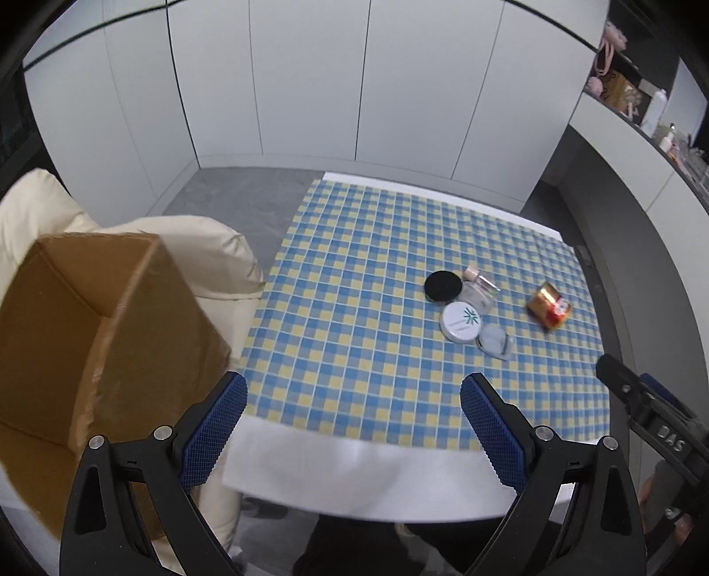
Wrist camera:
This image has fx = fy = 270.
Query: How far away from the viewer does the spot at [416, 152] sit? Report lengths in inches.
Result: 41.9 inches.
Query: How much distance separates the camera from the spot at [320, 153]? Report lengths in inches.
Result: 45.0 inches.
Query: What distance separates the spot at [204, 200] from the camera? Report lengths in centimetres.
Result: 109.5 centimetres.
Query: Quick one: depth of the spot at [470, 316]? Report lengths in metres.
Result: 0.334 metres.
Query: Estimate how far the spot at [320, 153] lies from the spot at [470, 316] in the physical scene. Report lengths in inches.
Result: 44.0 inches.
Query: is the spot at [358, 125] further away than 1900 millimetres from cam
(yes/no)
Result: No.
